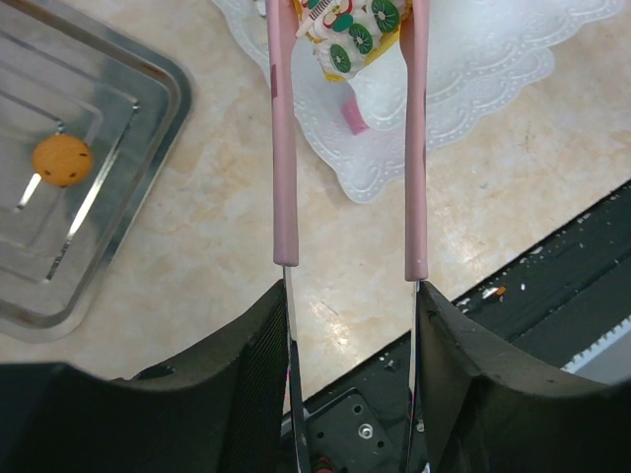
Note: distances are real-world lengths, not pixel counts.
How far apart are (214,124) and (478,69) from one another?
0.754 ft

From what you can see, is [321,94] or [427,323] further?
[321,94]

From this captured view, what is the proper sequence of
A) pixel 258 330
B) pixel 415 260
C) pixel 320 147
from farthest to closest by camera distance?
pixel 320 147 > pixel 415 260 > pixel 258 330

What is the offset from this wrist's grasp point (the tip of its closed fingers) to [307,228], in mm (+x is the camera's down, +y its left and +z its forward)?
(-27, 20, 244)

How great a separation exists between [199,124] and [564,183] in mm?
361

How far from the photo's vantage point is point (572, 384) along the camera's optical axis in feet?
0.201

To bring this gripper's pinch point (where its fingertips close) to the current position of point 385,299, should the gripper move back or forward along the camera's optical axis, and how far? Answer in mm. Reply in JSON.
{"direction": "forward", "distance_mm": 250}

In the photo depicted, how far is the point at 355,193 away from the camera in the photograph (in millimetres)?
374

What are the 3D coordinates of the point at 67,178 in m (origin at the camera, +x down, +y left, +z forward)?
(-0.048, 0.203, 0.368)

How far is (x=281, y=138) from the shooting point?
137 mm

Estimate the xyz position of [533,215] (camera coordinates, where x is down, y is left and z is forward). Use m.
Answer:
(-0.022, -0.221, 0.411)

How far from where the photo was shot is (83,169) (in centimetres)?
37.1

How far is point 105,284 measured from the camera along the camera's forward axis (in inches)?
14.88

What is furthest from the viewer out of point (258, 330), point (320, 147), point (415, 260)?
point (320, 147)

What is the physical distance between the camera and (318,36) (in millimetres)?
157

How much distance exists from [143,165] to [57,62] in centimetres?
10.9

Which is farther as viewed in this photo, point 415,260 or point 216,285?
point 216,285

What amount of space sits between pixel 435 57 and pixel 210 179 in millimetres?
217

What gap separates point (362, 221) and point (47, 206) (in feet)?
0.878

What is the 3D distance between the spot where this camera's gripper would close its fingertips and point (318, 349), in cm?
25.9

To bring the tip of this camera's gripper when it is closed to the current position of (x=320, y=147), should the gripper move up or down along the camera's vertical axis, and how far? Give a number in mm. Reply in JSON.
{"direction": "up", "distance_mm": 97}

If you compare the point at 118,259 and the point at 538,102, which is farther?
the point at 538,102

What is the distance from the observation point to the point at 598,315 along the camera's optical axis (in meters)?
0.410

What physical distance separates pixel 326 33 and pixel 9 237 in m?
0.342

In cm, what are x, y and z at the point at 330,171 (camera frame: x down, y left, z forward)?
(-6.0, -1.5, 39.5)

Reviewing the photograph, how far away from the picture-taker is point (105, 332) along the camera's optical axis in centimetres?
37.8

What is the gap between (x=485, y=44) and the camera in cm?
26.3
